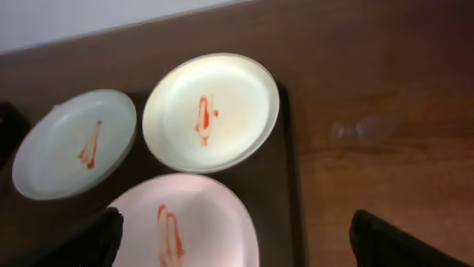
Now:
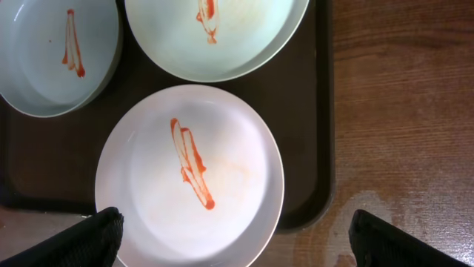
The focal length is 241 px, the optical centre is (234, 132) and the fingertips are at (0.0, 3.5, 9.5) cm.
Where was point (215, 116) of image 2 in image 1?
[201, 201]
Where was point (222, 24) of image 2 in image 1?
[213, 133]
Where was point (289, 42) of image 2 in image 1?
[265, 146]
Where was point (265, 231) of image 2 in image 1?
out of view
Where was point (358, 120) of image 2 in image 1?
[325, 209]
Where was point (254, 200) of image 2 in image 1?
out of view
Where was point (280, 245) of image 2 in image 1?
out of view
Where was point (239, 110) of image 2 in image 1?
[222, 195]
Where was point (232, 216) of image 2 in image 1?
out of view
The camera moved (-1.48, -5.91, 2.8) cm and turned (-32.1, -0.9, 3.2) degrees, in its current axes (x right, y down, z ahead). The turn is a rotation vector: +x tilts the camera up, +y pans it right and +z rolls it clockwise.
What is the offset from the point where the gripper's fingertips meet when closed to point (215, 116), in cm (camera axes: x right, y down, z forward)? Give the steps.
Same point in image 1: (201, 201)
Lens distortion: small
Corrected for the turn = (201, 201) rotated by (32.1, 0.9, -3.2) degrees = (205, 64)
Parallax in y = 64 − 116 = -52 px
Pixels from centre = 64 − 132 = -68 px
Depth = (focal length × move down − pixels from centre × move ahead) ÷ parallax = (241 × (-5.91) − (-68) × 2.8) ÷ (-52) = (-1424.31 − (-190.4)) ÷ (-52) = -1233.91 ÷ (-52) = 23.7 cm
Right of the camera = (x − centre x) × depth ÷ focal length = (215 − 234) × 23.7 ÷ 241 = -1.9 cm
Down from the camera = (y − centre y) × depth ÷ focal length = (116 − 132) × 23.7 ÷ 241 = -1.6 cm
Offset = (right, down, depth) − fingertips = (-1.9, -1.6, 23.7) − (0.0, 3.5, 9.5) = (-1.9, -5.1, 14.2) cm
If I closed now, would that point be between the fingertips? no
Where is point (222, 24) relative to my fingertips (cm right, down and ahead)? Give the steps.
Same point in image 1: (213, 133)
Lens distortion: small
Corrected for the turn = (213, 133) rotated by (32.1, 0.9, -3.2) degrees = (209, -16)
Parallax in y = -16 − 24 = -40 px
Pixels from centre = -16 − 132 = -148 px
Depth = (focal length × move down − pixels from centre × move ahead) ÷ parallax = (241 × (-5.91) − (-148) × 2.8) ÷ (-40) = (-1424.31 − (-414.4)) ÷ (-40) = -1009.91 ÷ (-40) = 25.2 cm
Right of the camera = (x − centre x) × depth ÷ focal length = (222 − 234) × 25.2 ÷ 241 = -1.3 cm
Down from the camera = (y − centre y) × depth ÷ focal length = (24 − 132) × 25.2 ÷ 241 = -11.3 cm
Offset = (right, down, depth) − fingertips = (-1.3, -11.3, 25.2) − (0.0, 3.5, 9.5) = (-1.3, -14.8, 15.7) cm
If I closed now, would that point be between the fingertips? no
